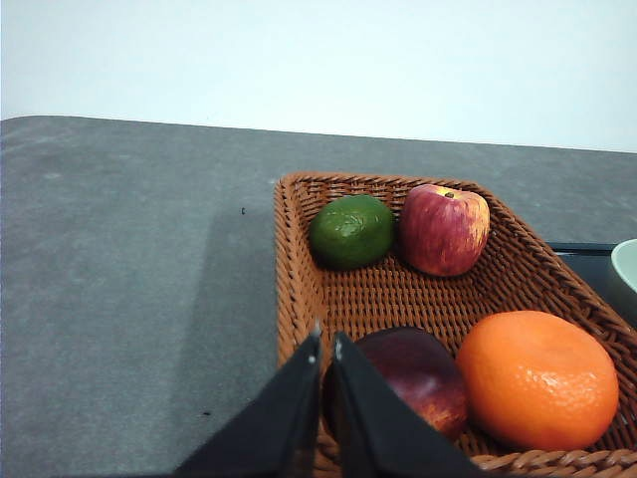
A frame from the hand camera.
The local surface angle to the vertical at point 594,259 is 87 degrees.
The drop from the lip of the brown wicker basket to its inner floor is 5.5 centimetres.
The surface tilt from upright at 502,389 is 33 degrees.
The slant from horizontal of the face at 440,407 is 45 degrees.
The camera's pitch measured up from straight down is 60 degrees.
